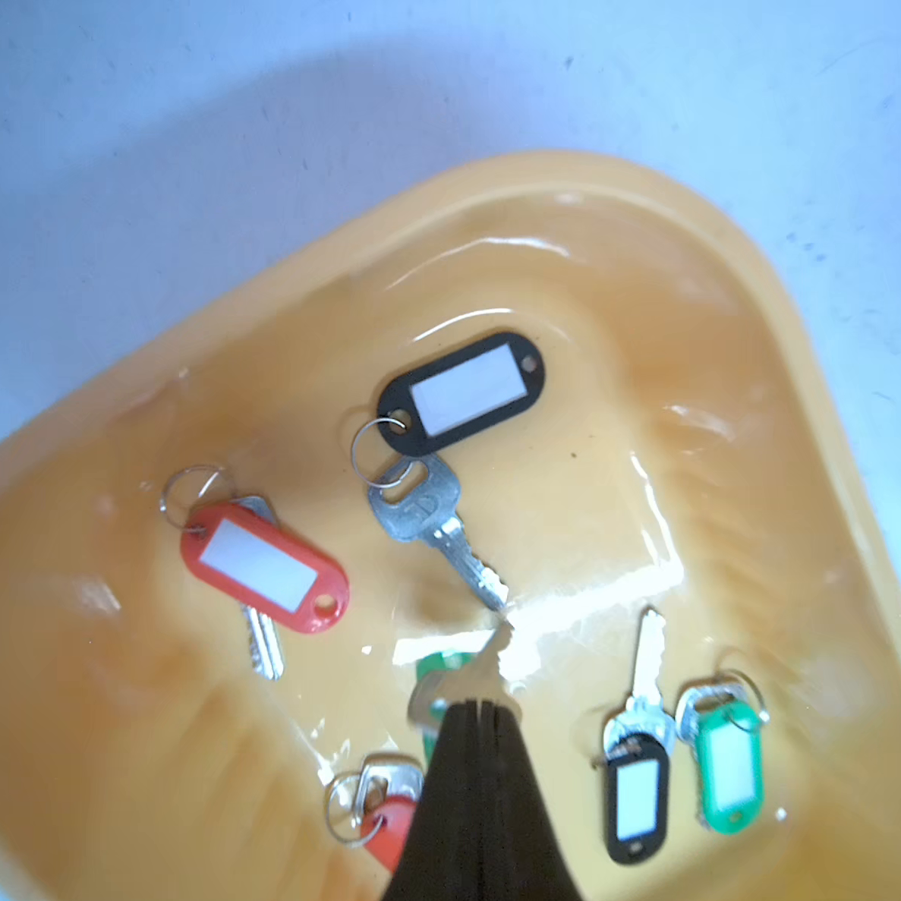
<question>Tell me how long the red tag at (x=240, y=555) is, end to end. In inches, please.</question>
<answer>Roughly 1.9 inches</answer>
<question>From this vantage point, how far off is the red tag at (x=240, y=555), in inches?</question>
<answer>Roughly 5.6 inches</answer>
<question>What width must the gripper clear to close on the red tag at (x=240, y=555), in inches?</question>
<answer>Roughly 0.9 inches</answer>
